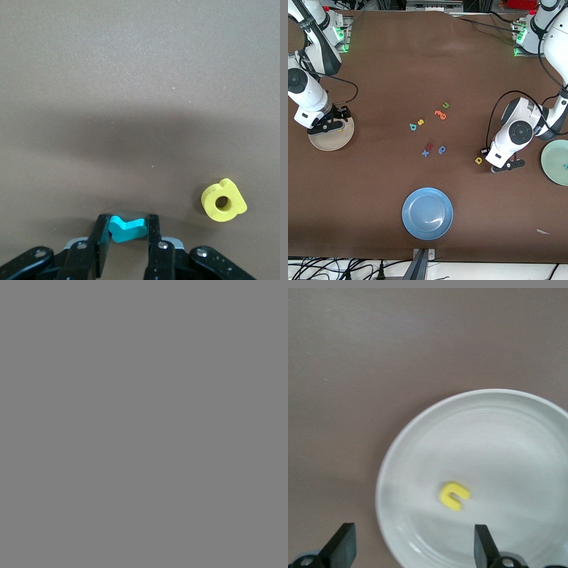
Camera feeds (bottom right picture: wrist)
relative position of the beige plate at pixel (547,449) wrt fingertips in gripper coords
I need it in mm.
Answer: right by 114 mm / up by 47 mm / forward by 65 mm
